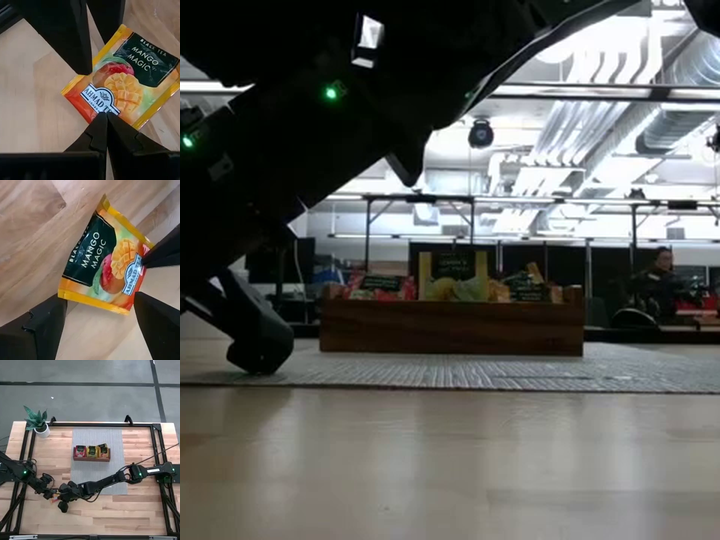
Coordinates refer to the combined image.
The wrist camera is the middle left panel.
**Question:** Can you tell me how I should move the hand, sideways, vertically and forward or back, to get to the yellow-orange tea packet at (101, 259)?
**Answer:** left by 0 in / up by 1 in / forward by 0 in

